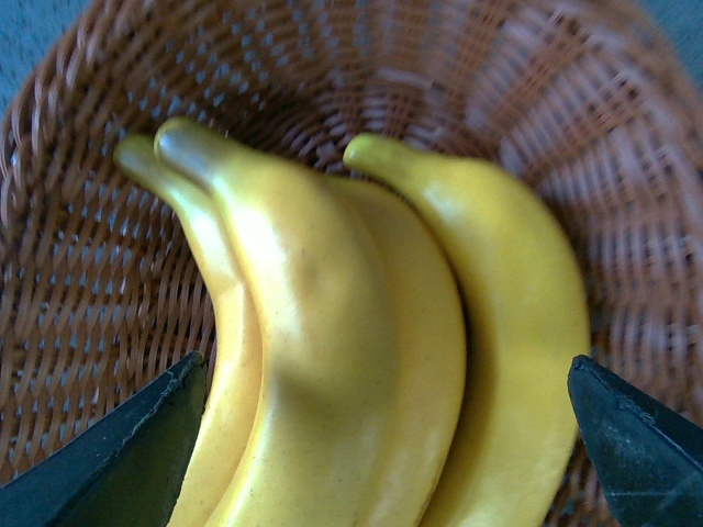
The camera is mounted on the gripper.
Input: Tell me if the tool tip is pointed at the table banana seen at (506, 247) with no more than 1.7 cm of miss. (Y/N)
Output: N.
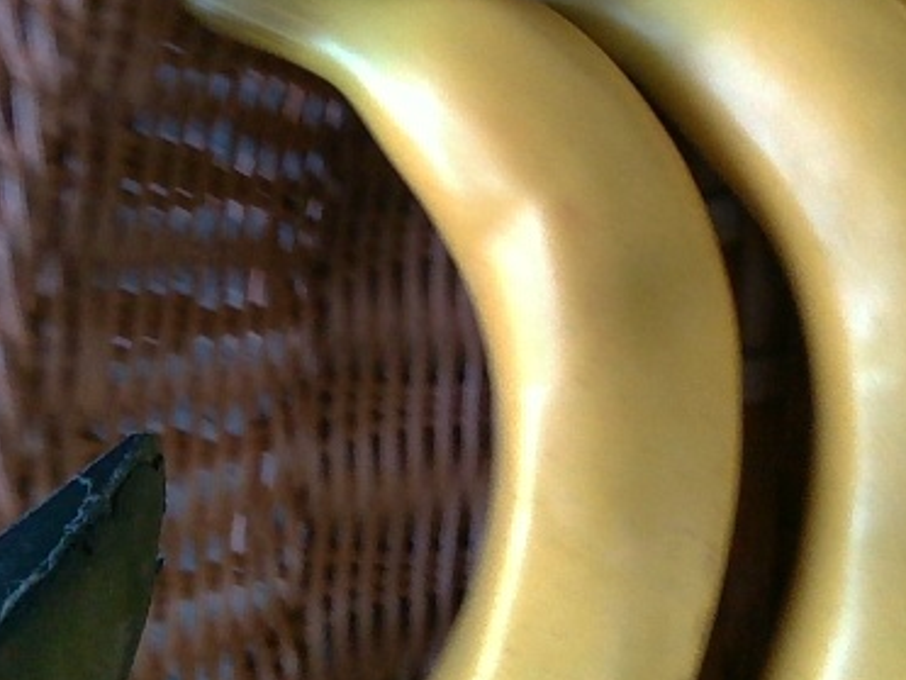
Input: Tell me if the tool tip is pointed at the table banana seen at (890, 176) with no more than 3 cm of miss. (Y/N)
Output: N.
